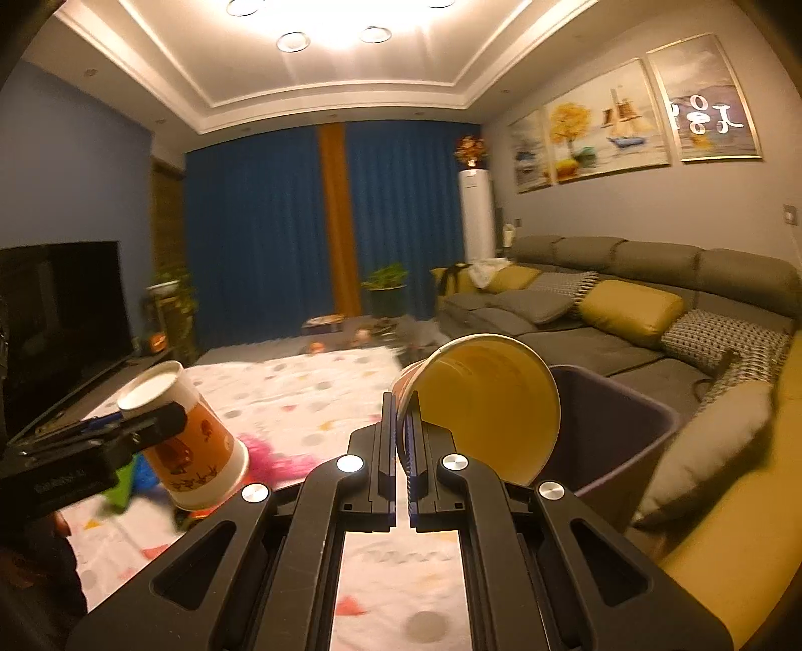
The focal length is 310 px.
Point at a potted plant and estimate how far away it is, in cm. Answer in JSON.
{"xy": [385, 286], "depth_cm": 154.4}
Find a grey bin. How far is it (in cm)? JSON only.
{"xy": [614, 437], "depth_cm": 30.5}
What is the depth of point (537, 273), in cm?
224.3
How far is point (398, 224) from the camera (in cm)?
327.0
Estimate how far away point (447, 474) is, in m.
0.074
